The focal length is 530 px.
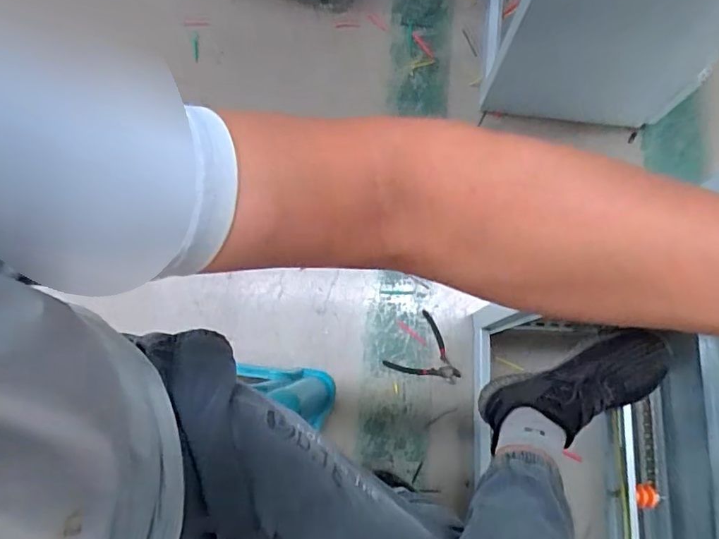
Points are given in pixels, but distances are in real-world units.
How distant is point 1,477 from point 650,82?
1193 millimetres

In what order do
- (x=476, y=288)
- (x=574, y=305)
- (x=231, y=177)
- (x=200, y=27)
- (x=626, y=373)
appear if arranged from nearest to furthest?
(x=231, y=177) → (x=574, y=305) → (x=476, y=288) → (x=626, y=373) → (x=200, y=27)

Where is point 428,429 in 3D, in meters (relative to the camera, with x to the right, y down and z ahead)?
(0.138, 0.319, 1.052)

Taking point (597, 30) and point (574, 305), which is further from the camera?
point (597, 30)

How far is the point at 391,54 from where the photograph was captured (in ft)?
4.312

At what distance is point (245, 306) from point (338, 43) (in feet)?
2.392

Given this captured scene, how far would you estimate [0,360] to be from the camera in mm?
204

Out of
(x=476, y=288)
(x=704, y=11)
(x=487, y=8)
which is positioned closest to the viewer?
(x=476, y=288)

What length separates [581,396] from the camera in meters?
0.723

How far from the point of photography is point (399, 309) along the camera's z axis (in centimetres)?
111.4

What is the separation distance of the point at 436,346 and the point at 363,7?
0.835 metres

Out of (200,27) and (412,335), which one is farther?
(200,27)

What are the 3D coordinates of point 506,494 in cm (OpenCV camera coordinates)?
(16.0, 24.6, 57.4)

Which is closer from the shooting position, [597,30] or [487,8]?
[597,30]

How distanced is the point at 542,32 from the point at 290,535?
97.4 cm

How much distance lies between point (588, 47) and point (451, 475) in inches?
34.23

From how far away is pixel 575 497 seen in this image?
1.050m

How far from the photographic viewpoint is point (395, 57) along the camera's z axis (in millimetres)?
1306

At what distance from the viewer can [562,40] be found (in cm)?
101.8

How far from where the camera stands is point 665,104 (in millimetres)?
1078

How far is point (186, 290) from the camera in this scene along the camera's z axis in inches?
43.53

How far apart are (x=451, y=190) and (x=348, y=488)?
361mm

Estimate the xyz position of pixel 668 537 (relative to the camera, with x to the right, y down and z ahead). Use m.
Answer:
(0.552, 0.479, 0.943)
